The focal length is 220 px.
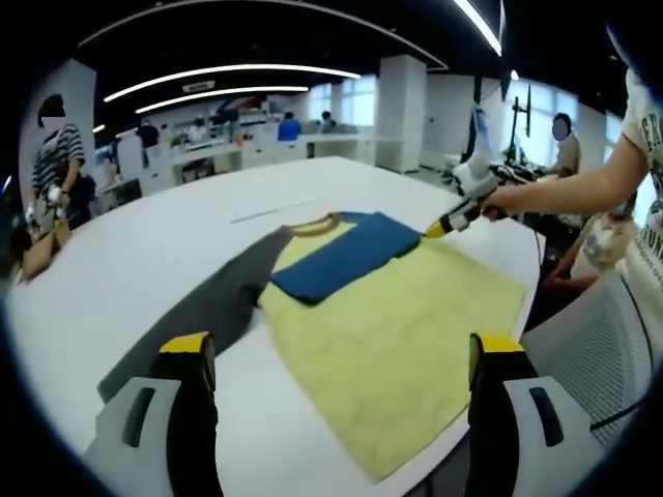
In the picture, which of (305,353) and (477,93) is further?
(477,93)

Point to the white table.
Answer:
(125,259)

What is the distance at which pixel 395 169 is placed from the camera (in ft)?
13.647

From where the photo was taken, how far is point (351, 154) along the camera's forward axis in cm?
302.8

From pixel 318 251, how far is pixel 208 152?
236.7 cm

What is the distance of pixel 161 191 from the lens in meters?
1.571

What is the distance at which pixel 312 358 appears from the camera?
209 millimetres

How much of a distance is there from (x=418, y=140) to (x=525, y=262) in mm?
4486

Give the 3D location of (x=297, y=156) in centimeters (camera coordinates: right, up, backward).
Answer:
(-50.2, 102.0, -240.8)

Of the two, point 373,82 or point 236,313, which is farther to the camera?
point 373,82

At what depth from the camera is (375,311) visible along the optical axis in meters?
0.270

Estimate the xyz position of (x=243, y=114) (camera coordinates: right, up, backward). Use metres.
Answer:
(-2.653, 3.551, -4.854)

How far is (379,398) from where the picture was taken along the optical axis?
0.170 metres

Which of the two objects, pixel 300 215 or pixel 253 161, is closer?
pixel 300 215

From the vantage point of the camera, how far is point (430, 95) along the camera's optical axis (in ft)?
13.112

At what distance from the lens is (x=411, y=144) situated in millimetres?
4020

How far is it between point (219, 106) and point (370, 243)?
6.588 m

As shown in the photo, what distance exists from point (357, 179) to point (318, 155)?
3.168m

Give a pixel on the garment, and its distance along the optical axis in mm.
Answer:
[394,330], 242 mm
